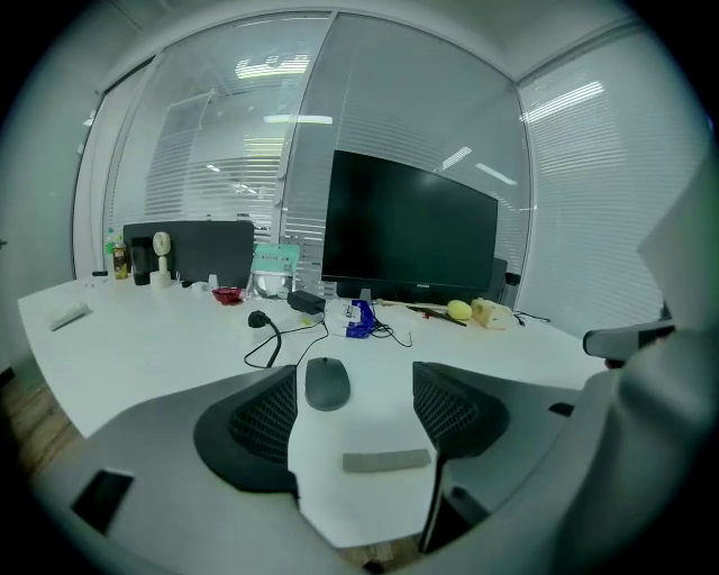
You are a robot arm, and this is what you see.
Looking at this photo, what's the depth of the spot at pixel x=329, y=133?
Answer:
Around 50.3 cm.
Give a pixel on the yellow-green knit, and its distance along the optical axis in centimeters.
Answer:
Yellow-green knit not visible.
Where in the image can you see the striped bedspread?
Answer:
No striped bedspread visible.
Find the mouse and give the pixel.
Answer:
x=328, y=383
